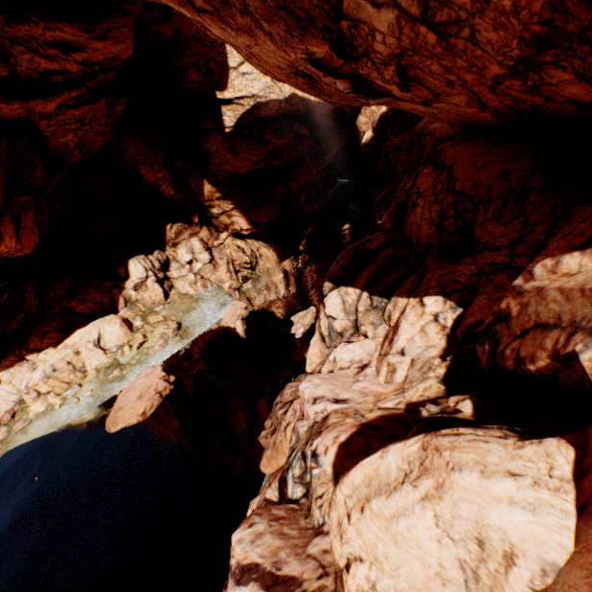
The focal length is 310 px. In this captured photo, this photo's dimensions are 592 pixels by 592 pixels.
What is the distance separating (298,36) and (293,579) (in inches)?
551

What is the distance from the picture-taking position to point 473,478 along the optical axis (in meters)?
2.95

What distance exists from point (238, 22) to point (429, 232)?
34.4ft

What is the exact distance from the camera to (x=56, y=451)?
18241 mm

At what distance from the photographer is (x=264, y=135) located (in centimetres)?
2791

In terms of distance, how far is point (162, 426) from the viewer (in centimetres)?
1719

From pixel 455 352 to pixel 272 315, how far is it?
1733cm

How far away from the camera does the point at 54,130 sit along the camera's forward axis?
21112mm

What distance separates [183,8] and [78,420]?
23.4 meters

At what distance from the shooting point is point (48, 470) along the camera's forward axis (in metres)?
17.1

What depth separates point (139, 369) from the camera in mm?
23034

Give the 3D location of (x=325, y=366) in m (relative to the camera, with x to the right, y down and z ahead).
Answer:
(1.12, 2.67, 11.59)

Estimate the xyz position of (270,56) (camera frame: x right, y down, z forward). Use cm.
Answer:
(-103, -984, 1268)

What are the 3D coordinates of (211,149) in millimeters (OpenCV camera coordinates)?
(-7527, -13019, 27496)

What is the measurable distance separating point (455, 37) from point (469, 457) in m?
8.40

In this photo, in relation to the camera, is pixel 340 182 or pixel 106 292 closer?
pixel 106 292

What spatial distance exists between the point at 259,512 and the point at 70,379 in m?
22.1

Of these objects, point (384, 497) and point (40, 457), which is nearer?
point (384, 497)

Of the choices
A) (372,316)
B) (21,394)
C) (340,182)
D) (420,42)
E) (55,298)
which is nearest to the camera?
(420,42)

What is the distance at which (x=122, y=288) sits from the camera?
26.1 meters

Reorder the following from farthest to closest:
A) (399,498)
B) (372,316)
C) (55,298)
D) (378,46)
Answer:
(55,298)
(372,316)
(378,46)
(399,498)

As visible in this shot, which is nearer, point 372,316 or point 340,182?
point 372,316

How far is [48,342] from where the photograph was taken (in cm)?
2359
